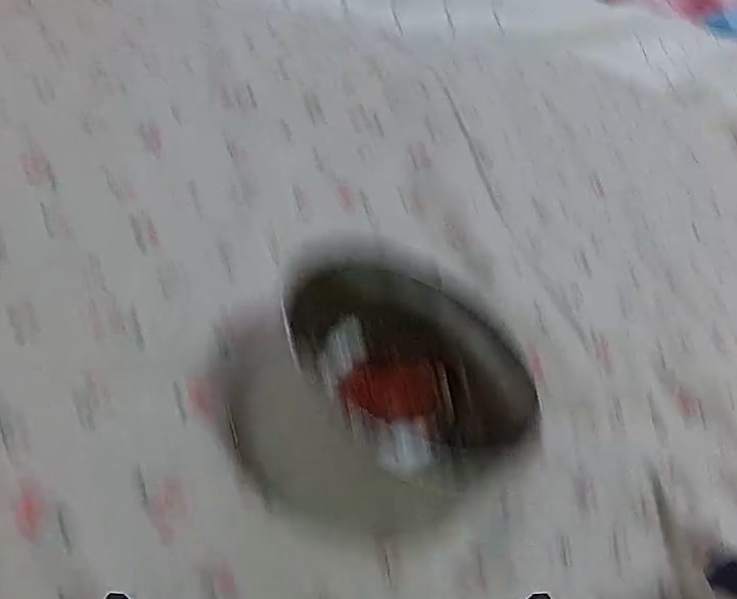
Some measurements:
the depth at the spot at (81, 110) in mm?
281 millimetres.
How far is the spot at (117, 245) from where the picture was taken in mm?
237 millimetres.
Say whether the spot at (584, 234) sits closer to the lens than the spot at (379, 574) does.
No.
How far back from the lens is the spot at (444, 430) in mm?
211 millimetres.
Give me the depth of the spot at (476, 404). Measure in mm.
222 millimetres.
